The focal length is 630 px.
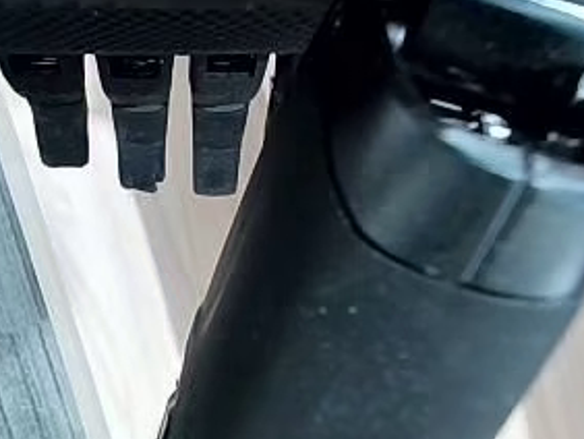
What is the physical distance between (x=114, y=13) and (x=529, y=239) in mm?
60

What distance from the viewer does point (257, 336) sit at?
6.8cm

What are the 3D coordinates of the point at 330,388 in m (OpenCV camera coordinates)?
(0.004, 0.017, 0.068)

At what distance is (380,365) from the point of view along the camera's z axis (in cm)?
6.6

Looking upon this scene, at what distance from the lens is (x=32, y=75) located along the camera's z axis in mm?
122

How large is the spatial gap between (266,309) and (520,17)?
3.6cm

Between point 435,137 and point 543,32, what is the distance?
0.015 meters

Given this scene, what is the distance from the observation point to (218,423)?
75 millimetres

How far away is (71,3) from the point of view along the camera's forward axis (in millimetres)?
71

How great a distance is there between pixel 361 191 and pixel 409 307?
0.012m

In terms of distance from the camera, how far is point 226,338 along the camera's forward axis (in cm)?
7.2

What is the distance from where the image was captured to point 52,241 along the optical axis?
59.8 centimetres

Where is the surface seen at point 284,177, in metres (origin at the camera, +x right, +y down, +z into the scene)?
(-0.001, -0.004, 0.062)

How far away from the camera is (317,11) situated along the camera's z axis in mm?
83

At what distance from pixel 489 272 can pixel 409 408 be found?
1.9cm

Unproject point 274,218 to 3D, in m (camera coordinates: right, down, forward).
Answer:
(-0.002, 0.000, 0.064)

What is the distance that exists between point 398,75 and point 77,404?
0.669 m

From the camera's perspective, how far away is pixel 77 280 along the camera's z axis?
0.615 meters
